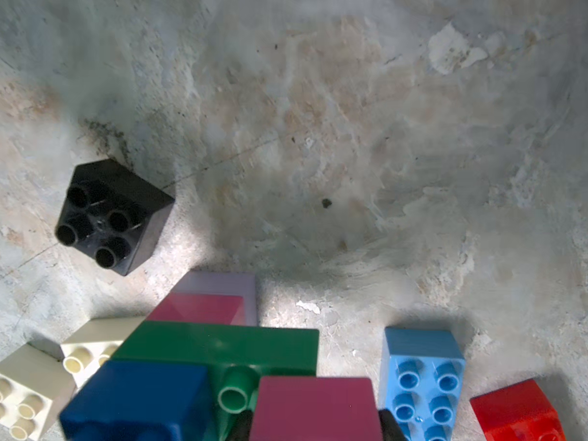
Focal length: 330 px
(1) In this picture, how far from the camera is the green oblong brick @ (x=219, y=344) (cm)?
Solution: 10.3
(2) ok so the black square @ (x=112, y=214) and the dark blue square brick @ (x=138, y=406), which one is further away from the camera in this shot
Solution: black square
(3) Is it the surface at (x=500, y=411) or the pink square brick @ (x=314, y=437) that's farther from the camera?
Solution: surface at (x=500, y=411)
